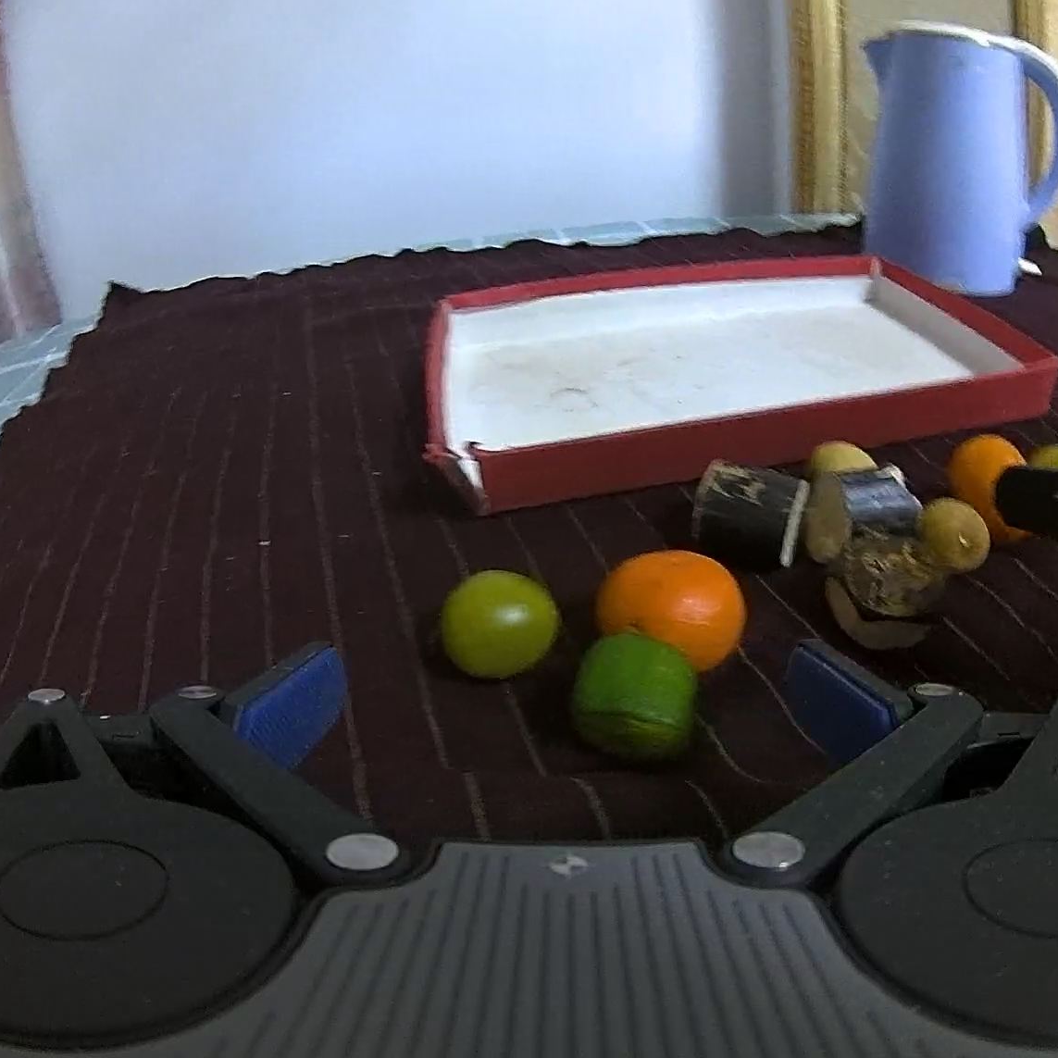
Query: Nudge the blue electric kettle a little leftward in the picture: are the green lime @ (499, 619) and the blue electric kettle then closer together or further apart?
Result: closer together
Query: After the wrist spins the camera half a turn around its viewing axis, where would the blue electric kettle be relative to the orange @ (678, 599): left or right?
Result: left
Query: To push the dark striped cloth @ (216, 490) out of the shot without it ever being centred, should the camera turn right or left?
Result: right
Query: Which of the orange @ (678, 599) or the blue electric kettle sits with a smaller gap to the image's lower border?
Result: the orange
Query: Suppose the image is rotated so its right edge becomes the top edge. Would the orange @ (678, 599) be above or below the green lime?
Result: above
